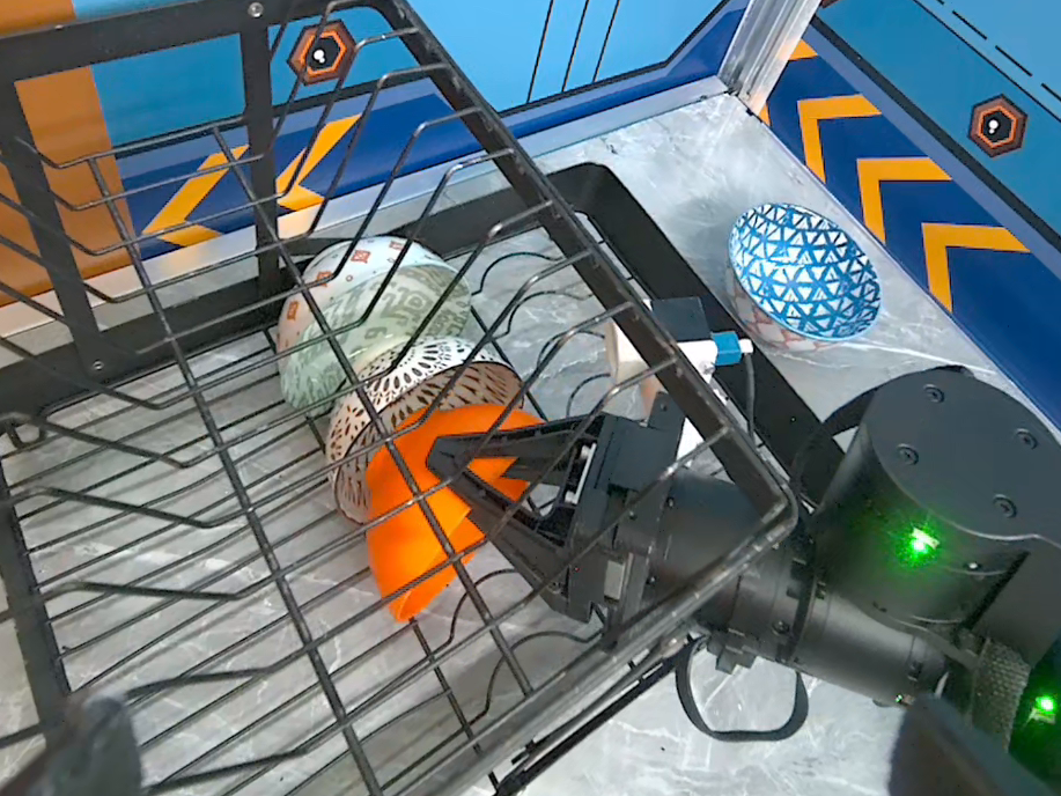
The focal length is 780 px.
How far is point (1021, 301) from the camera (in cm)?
66.1
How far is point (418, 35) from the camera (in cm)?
31.3
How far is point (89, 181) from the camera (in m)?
0.476
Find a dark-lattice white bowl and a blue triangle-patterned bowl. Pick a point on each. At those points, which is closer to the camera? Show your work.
Dark-lattice white bowl: pixel (411, 390), depth ≈ 37.6 cm
Blue triangle-patterned bowl: pixel (801, 274), depth ≈ 60.7 cm
Comparison: 37.6 < 60.7
Closer to the camera: dark-lattice white bowl
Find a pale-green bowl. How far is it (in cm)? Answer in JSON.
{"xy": [365, 306], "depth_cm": 40.3}
